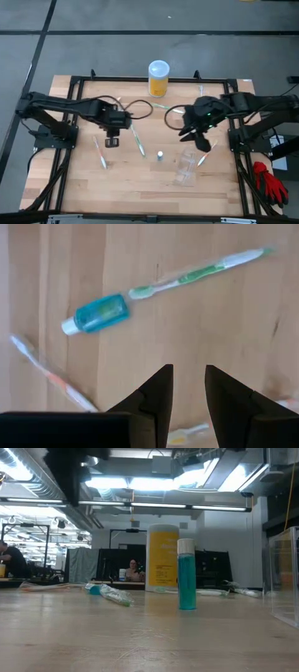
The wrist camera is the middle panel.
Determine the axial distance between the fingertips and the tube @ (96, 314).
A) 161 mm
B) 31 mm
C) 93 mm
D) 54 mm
A
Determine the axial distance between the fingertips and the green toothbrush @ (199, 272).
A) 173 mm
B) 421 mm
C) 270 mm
A
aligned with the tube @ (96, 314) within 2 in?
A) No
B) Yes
A
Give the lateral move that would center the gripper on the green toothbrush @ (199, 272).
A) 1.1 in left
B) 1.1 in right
B
